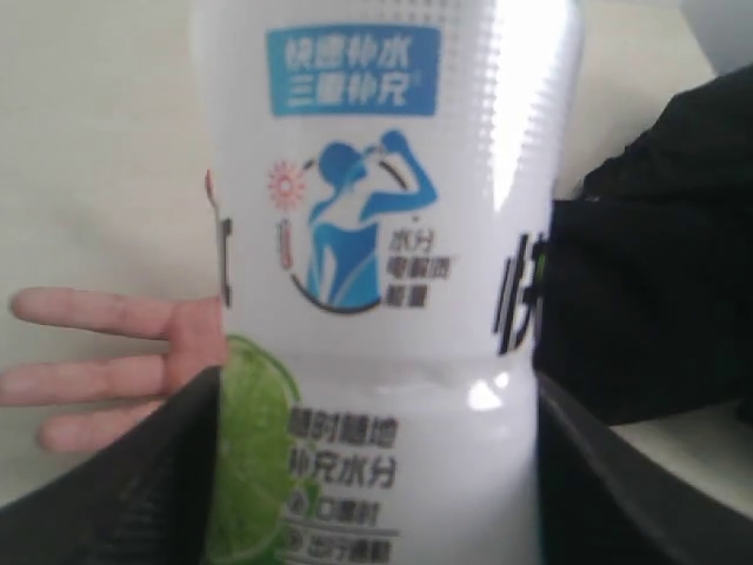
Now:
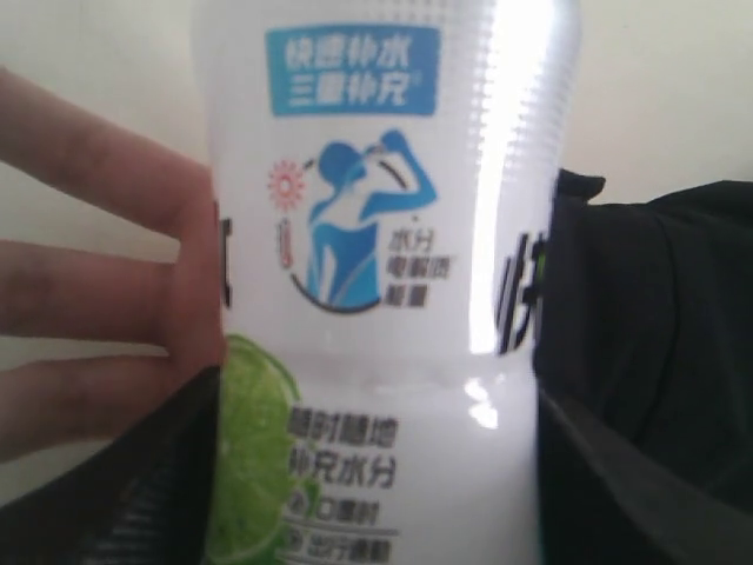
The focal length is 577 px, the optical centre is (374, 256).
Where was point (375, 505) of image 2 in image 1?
moved
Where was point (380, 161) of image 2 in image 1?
moved
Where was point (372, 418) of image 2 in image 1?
moved
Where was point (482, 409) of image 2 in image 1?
moved
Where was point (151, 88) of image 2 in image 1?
[150, 270]
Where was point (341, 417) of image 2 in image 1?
moved
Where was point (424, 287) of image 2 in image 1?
moved
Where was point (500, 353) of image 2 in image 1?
moved
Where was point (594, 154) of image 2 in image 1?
hidden
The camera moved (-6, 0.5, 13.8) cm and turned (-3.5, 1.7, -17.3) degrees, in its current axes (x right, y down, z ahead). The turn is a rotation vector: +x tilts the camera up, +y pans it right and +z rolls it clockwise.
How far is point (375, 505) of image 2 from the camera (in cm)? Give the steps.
Same point in image 1: it moved, so can't triangulate
Estimated depth ≈ 7.7 cm
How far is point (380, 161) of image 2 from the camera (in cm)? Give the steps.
Same point in image 1: it moved, so can't triangulate
Estimated depth ≈ 7.5 cm
